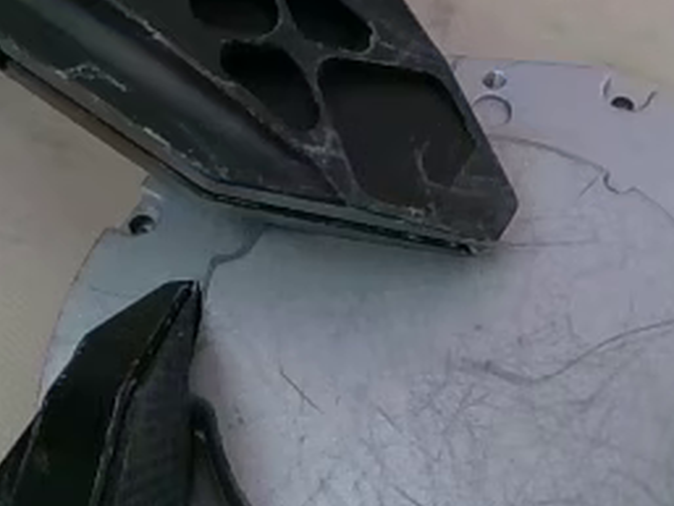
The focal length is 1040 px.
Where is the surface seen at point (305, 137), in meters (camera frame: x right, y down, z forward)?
(-0.003, -0.010, 0.092)

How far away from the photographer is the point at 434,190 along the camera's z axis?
0.323 ft

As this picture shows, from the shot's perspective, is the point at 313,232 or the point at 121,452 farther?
the point at 313,232

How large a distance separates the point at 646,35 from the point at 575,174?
51mm

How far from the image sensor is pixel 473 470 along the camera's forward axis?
9.5cm

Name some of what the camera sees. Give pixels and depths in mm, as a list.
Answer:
- motor housing (473, 454): 96 mm

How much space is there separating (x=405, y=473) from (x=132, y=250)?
0.037 meters

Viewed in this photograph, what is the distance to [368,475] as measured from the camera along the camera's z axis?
0.315ft

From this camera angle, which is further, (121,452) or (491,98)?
(491,98)

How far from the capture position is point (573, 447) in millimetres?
96

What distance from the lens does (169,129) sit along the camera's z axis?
0.090 m

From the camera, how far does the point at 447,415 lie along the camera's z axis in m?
0.098

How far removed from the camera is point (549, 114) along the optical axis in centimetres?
11.6

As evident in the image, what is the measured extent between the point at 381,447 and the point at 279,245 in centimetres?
2.4

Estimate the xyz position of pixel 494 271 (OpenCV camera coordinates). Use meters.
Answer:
(0.016, 0.002, 0.105)

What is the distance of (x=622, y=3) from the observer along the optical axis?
15.4 centimetres

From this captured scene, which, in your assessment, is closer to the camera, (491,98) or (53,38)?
(53,38)
